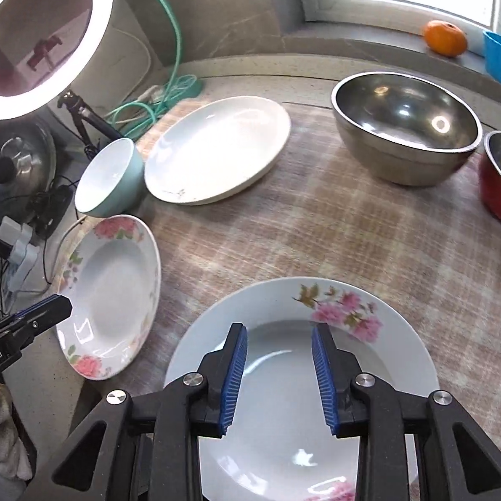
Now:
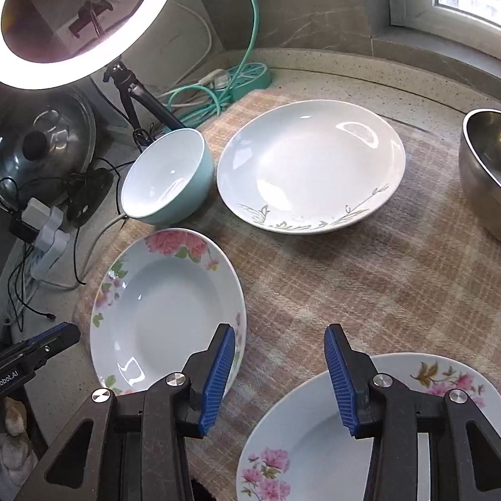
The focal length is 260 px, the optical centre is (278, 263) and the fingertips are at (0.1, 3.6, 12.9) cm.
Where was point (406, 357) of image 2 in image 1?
[285, 282]
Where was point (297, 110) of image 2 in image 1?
[208, 109]
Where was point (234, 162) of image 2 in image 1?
[157, 160]
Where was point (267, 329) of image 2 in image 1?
[185, 283]
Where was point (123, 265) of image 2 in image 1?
[79, 253]
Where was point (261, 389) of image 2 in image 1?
[182, 333]
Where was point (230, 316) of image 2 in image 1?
[152, 274]
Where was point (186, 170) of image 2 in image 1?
[121, 170]
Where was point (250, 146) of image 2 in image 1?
[171, 145]
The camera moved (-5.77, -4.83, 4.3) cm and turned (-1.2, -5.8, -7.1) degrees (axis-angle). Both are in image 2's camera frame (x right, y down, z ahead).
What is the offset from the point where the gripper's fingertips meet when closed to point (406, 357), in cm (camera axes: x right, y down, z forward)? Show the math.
In image 1: (285, 282)
Lens distortion: too large to triangulate
Depth ~ 14.1 cm
Right of the camera ~ 7.9 cm
Down from the camera ~ 5.9 cm
Offset = (right, down, depth) - fingertips = (7.9, 5.9, 14.1) - (0.1, 3.6, 12.9) = (7.8, 2.3, 1.2) cm
Between the fingers? no
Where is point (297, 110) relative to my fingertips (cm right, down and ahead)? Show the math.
In image 1: (208, 109)
Lens distortion: too large to triangulate
Depth ~ 26.1 cm
Right of the camera ~ 2.1 cm
Down from the camera ~ -17.6 cm
Offset = (right, down, depth) - fingertips = (2.1, -17.6, 26.1) - (0.1, 3.6, 12.9) = (2.0, -21.2, 13.2) cm
Between the fingers? no
